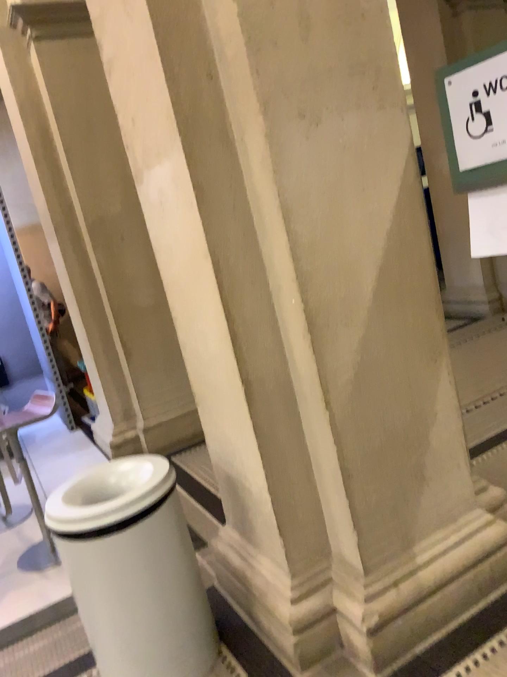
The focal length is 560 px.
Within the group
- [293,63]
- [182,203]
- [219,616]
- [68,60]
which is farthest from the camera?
[68,60]

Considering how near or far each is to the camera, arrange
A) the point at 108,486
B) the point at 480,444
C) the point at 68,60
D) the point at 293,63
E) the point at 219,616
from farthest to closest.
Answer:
the point at 68,60 > the point at 480,444 > the point at 219,616 > the point at 108,486 > the point at 293,63

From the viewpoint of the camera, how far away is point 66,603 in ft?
8.48

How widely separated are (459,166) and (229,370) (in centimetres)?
101

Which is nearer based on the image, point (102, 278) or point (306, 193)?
point (306, 193)

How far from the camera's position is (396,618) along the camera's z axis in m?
1.86

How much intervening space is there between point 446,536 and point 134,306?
2.84 m

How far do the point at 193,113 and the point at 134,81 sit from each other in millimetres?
313

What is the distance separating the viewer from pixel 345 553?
6.20 ft

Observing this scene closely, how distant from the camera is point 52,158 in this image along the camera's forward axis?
3.98 meters

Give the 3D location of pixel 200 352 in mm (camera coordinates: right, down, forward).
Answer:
(-197, 56, 2057)

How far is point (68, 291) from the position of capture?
13.8 feet

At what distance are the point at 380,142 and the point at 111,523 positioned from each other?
4.91 ft

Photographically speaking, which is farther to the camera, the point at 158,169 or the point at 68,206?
the point at 68,206

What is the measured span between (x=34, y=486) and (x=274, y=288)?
10.2 feet

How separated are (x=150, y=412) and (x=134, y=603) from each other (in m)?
2.43

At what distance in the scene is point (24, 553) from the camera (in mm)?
3043

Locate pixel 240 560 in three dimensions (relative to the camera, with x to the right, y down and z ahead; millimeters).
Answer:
(-56, 882, 2217)

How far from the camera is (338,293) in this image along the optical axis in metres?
1.77

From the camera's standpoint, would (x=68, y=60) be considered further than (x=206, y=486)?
Yes

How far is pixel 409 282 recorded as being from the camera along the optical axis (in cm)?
190

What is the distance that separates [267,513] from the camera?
1.94 m

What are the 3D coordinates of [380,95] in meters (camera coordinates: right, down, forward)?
(0.40, -0.77, 1.80)
